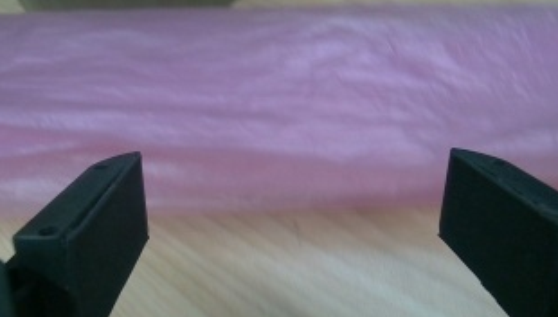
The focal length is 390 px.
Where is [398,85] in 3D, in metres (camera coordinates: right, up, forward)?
(0.059, 0.036, 0.196)

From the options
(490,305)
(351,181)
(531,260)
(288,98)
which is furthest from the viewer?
(288,98)

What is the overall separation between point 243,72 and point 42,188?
10.7cm

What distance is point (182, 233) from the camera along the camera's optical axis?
151mm

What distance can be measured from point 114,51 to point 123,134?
0.054m

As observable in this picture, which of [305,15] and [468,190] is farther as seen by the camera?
[305,15]

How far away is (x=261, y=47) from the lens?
206mm

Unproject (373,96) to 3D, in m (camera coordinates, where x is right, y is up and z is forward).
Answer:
(0.046, 0.031, 0.193)

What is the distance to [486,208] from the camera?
0.082 m

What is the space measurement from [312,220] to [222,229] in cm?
3.6

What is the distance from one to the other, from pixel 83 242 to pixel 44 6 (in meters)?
0.213

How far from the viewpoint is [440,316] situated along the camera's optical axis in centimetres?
13.9

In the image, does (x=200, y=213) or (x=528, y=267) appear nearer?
(x=528, y=267)

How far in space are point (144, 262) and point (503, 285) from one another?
0.114 m

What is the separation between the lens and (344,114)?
0.622 ft

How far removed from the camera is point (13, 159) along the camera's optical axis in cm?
16.7

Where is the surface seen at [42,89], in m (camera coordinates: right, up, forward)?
(-0.119, 0.035, 0.189)

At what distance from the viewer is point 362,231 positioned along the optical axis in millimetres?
157

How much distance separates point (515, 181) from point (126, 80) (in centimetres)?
17.7

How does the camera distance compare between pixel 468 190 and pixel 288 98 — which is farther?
pixel 288 98

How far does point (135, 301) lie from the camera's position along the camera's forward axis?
0.135 m

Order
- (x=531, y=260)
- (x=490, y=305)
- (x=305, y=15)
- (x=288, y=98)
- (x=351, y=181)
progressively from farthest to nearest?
(x=305, y=15) → (x=288, y=98) → (x=351, y=181) → (x=490, y=305) → (x=531, y=260)

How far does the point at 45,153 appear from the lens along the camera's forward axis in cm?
17.0
